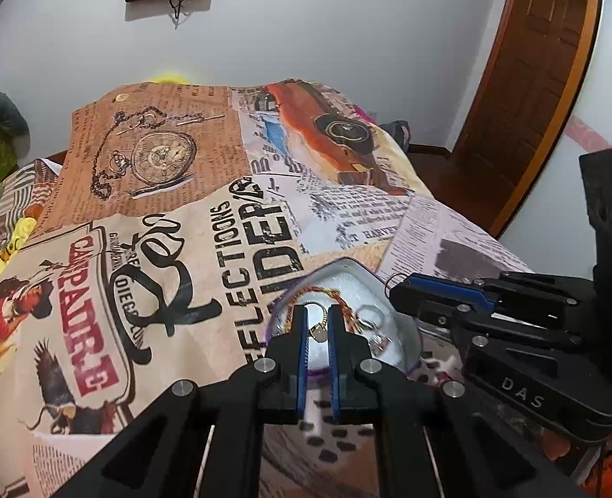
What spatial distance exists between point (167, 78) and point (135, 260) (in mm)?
1243

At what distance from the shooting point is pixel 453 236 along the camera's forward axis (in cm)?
29.0

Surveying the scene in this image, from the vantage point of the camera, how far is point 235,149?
0.439 m

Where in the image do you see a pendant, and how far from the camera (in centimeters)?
[317,332], 16.9 centimeters

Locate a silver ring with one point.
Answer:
[368,313]

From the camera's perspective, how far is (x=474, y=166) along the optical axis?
5.557 feet

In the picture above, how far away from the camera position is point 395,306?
14.7 centimetres

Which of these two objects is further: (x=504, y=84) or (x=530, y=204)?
(x=504, y=84)

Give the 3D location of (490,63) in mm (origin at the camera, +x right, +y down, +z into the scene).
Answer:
(1324, -1355, 1239)

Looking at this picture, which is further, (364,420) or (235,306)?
(235,306)

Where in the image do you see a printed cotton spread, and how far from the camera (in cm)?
[152,270], 22.4 cm

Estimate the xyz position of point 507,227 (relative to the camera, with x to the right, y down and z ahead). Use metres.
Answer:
(0.953, -0.099, 1.010)

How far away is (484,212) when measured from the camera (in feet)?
4.918

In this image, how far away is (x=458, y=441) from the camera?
0.147 feet

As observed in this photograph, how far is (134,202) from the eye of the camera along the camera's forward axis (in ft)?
1.181

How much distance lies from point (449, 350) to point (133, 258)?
291 millimetres

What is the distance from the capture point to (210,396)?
0.069 meters

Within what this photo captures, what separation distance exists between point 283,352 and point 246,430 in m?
0.037

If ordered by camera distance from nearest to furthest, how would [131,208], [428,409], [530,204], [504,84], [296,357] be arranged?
[428,409] → [296,357] → [131,208] → [530,204] → [504,84]

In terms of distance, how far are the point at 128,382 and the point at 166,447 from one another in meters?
0.149
